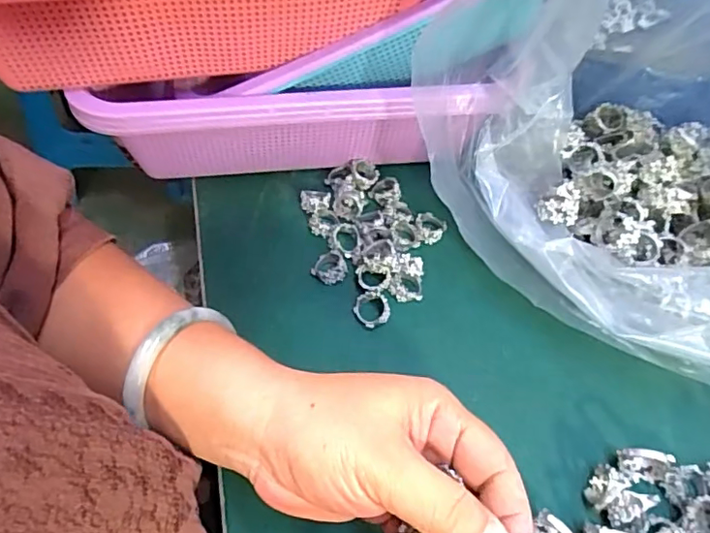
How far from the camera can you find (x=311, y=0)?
297 mm

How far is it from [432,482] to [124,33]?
10.70 inches

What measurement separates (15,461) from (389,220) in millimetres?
286

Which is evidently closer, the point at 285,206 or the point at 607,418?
the point at 607,418

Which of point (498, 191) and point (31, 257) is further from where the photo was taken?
point (498, 191)

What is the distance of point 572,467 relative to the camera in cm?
31.2

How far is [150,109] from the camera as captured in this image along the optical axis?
329mm

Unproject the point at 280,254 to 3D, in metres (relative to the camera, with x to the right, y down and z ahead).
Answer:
(-0.052, -0.008, 0.382)

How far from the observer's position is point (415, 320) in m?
0.365

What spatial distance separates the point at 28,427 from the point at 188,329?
0.093m

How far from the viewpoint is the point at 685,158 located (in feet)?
1.181

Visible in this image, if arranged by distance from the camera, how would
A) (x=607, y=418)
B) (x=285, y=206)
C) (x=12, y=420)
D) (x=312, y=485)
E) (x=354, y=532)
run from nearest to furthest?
(x=12, y=420), (x=312, y=485), (x=354, y=532), (x=607, y=418), (x=285, y=206)

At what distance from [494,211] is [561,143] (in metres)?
0.069

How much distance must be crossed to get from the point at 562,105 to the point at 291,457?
0.271 meters

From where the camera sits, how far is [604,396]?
33.8cm

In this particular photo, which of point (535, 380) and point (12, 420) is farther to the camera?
point (535, 380)

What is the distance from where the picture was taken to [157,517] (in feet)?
0.612

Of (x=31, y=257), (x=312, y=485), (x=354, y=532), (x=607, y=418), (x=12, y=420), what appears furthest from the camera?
(x=607, y=418)

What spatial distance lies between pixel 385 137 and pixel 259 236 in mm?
113

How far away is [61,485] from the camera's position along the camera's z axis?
15.9cm

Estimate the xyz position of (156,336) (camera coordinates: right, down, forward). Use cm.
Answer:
(-8.9, 3.1, 24.4)

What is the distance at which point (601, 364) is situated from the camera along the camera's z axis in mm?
349

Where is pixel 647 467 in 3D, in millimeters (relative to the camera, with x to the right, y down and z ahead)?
(159, 109, 309)
